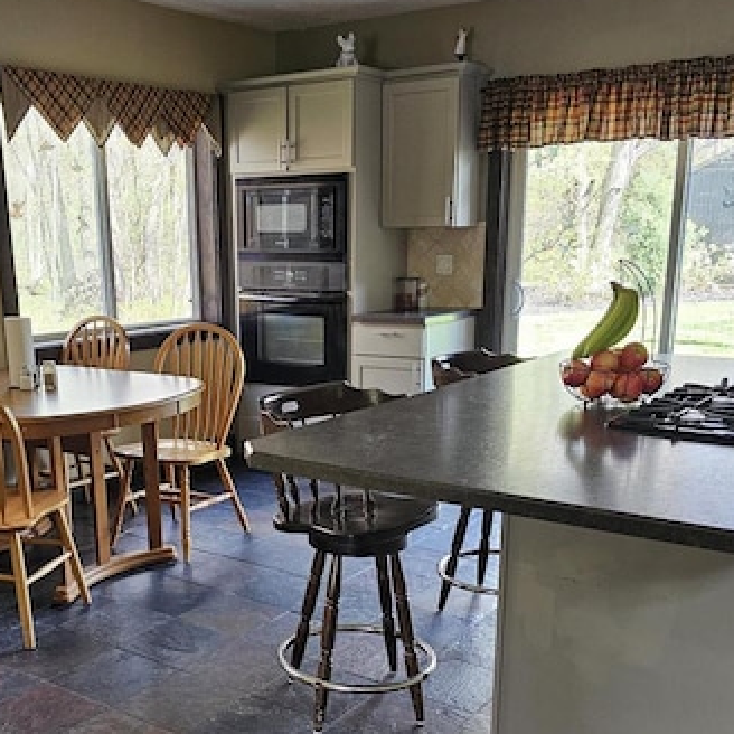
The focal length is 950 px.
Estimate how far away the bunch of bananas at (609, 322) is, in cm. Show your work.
Edges: (625, 284), (583, 359)
Actual size ≈ 22.0 cm
Size in pixels = √((625 - 583)² + (359 - 284)²) = 86 px
Distance from the camera = focal length · actual size / size in pixels = 950 · 22.0 / 86 = 243.0 cm
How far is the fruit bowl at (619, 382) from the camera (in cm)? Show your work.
Edges: (561, 382), (665, 382)
Actual size ≈ 25.1 cm
Size in pixels = 665 - 561 = 104 px
Distance from the camera = focal length · actual size / size in pixels = 950 · 25.1 / 104 = 229.3 cm
